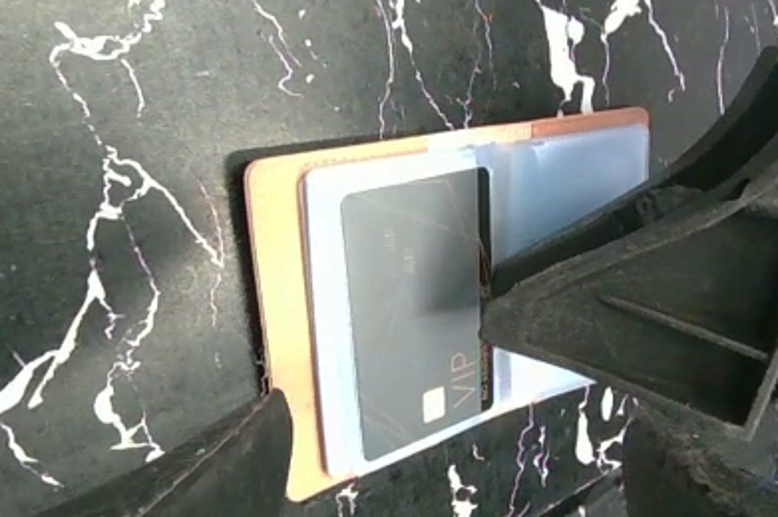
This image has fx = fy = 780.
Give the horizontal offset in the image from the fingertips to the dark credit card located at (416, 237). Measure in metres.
left: 0.012 metres
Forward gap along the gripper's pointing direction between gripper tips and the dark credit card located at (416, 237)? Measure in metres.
0.086 metres
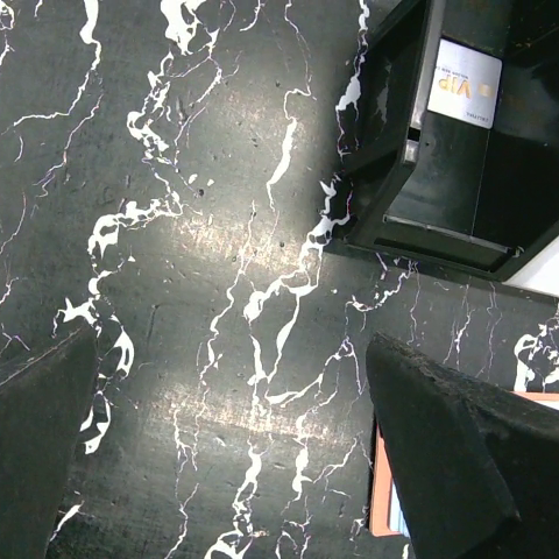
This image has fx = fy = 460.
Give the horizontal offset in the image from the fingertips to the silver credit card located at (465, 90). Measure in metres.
right: 0.168 metres
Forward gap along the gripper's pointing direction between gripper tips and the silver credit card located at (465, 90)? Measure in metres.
0.241 metres
